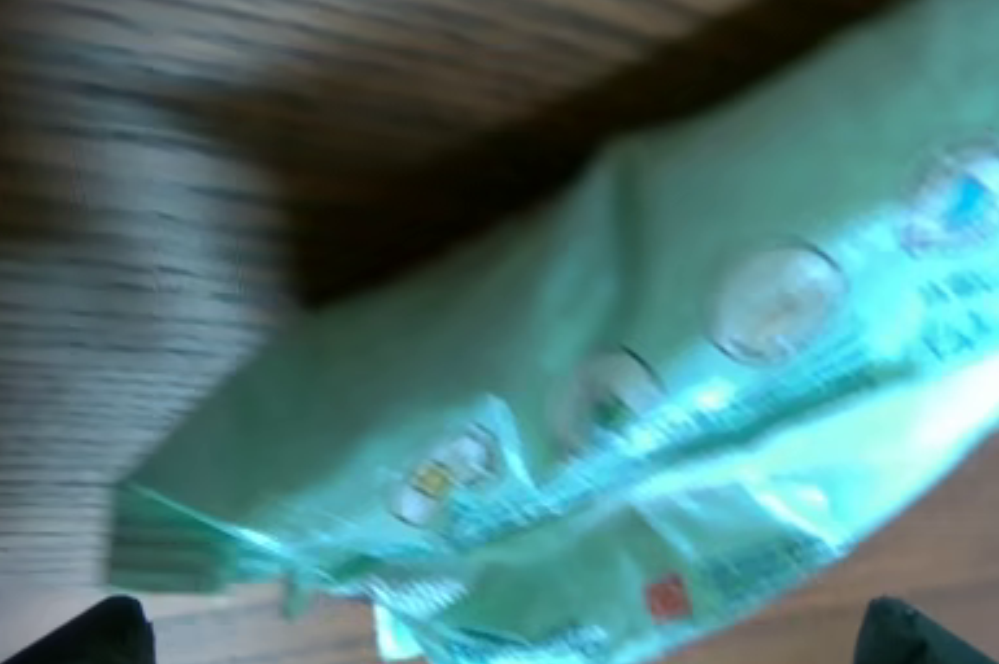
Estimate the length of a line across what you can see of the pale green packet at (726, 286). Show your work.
Real size: about 5.6 cm
Edges: (638, 135), (868, 530)
Size in pixels = sqrt((868 - 638)^2 + (530 - 135)^2) = 457 px
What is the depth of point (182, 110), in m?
0.086
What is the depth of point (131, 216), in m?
0.093
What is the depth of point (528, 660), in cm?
10.4
